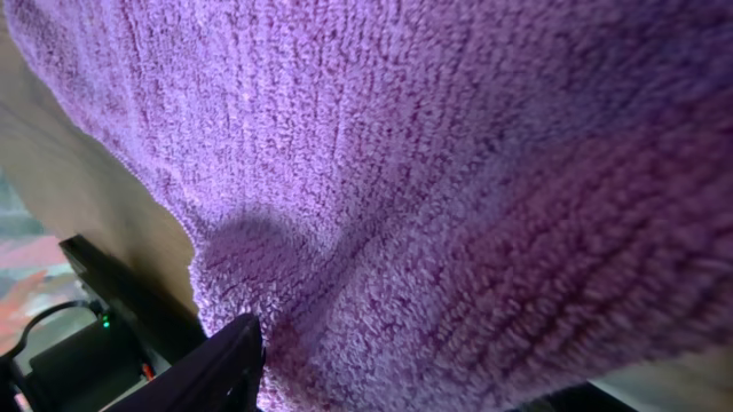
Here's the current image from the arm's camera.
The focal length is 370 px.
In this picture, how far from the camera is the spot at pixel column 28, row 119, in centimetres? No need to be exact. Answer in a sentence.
From the lens, the spot at pixel column 28, row 119 is about 33 cm away.
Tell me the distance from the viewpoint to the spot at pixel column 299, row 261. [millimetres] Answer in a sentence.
Seen from the camera, the spot at pixel column 299, row 261 lies at a depth of 115 mm.
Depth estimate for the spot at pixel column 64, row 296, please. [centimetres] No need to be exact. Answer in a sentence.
The distance from the camera to the spot at pixel column 64, row 296 is 101 cm.
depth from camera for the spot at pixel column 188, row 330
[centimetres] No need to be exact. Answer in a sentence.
The depth of the spot at pixel column 188, row 330 is 28 cm.
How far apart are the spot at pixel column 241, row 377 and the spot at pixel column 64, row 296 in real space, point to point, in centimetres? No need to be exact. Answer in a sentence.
The distance from the spot at pixel column 241, row 377 to the spot at pixel column 64, row 296 is 124 cm.
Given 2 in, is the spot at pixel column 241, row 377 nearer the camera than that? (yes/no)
no
